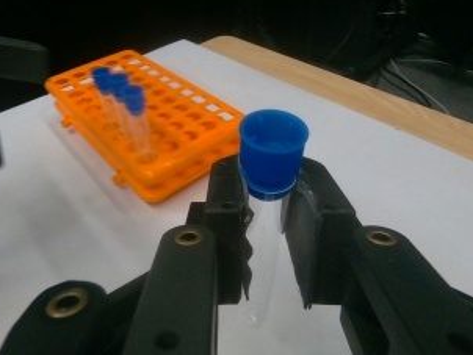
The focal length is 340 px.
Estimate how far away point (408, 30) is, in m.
1.770
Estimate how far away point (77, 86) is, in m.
0.398
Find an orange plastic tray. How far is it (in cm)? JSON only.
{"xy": [193, 121], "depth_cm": 33.4}
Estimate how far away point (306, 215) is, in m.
0.078
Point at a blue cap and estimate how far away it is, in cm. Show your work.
Pixel: (271, 129)
Endpoints: (274, 110), (274, 199)
Apparent size = 199 - 110 = 89 px
Physical size: about 2.0 cm
Depth = focal length * physical size / apparent size = 340 * 2.0 / 89 = 7.6 cm
